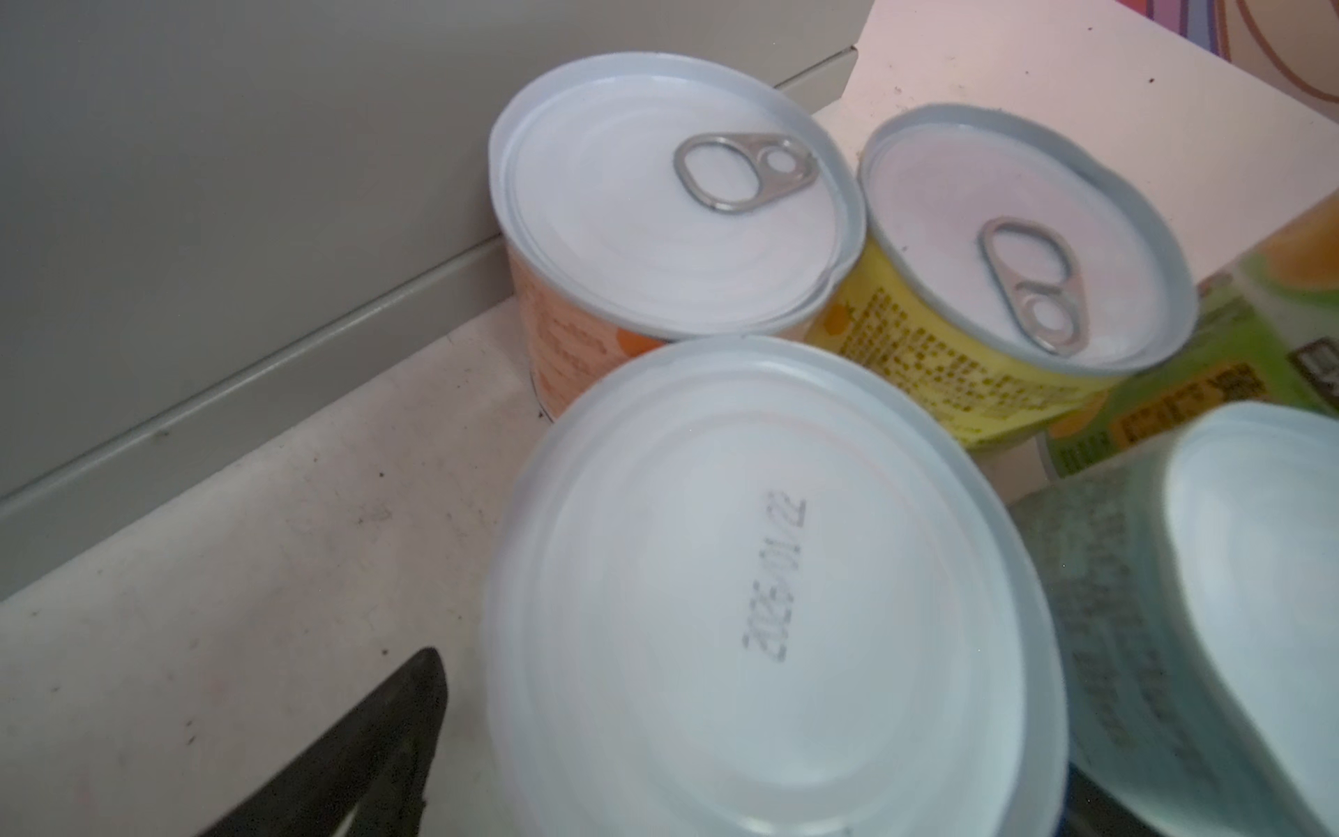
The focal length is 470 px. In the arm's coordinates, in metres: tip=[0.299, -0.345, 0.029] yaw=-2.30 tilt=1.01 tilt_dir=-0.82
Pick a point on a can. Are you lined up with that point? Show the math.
Can: at (681, 204)
Where the gripper would land if lowered vertically: (670, 681)
Gap right in the image ≈ -0.004 m
Gap up in the image ≈ 0.077 m
Image right, in the arm's axes = (cos(yaw), sin(yaw)) = (cos(-2.30), sin(-2.30)) = (-0.666, -0.746)
Image up, in the arm's axes = (-sin(yaw), cos(yaw)) = (0.746, -0.666)
Move = gap right × image right + gap up × image up = -0.004 × (-0.666, -0.746) + 0.077 × (0.746, -0.666) = (0.060, -0.048) m
Goal = tip + move = (0.299, -0.345) + (0.060, -0.048) = (0.359, -0.393) m
Distance to move = √(0.060² + (-0.048)²) = 0.077 m
Lined up (within 0.02 m)? 0.077 ≥ 0.02, so no
